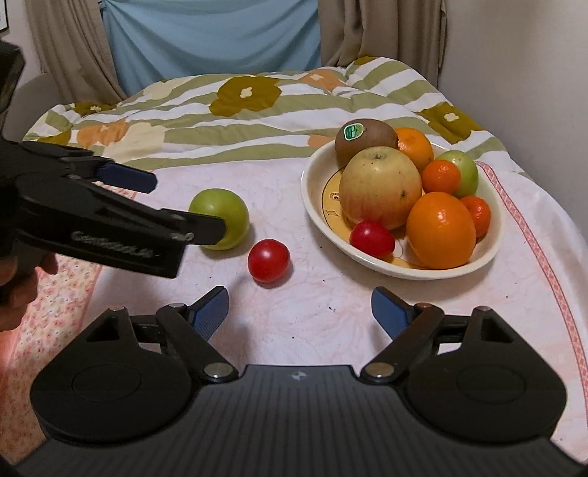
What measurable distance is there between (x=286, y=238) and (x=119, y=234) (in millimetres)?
156

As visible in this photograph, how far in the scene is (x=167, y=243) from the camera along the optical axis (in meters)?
0.120

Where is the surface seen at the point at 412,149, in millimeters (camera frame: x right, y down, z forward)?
(116, -80, 254)

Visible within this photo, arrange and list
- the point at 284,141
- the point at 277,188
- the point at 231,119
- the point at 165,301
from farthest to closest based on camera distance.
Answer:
the point at 231,119 > the point at 284,141 > the point at 277,188 > the point at 165,301

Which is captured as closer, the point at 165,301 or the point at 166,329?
the point at 166,329

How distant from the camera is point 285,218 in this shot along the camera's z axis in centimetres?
25.9

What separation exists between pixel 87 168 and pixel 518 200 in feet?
1.449

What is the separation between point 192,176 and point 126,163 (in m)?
0.553

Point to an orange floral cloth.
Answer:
(55, 312)

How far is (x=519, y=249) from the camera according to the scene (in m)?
0.216

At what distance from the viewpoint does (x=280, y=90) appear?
804mm

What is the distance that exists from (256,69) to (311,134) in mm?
871

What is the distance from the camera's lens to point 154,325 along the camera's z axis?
81 millimetres

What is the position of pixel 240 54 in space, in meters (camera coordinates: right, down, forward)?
(-0.304, -0.911, 1.219)

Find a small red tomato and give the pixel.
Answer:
[269, 259]

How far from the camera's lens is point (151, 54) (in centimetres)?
112.2

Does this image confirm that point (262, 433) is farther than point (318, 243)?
No

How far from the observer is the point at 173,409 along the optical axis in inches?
1.61

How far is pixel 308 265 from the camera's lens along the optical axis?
22.2cm
